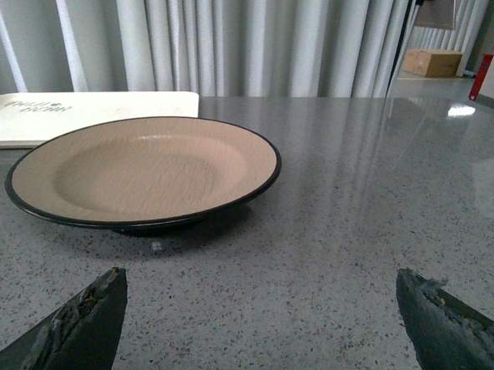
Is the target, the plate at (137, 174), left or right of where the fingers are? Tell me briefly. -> Left!
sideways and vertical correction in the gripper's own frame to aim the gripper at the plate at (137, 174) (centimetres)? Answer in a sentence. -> Go 9.5 centimeters left and 6.6 centimeters down.
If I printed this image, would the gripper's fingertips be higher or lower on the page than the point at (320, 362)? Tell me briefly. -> In the image, the gripper's fingertips appear higher than the point at (320, 362).
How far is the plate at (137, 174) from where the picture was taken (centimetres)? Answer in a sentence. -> I'd say 32.1 centimeters.
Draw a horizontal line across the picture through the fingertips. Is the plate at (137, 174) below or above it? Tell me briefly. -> In the picture, the plate at (137, 174) is above the fingertips.
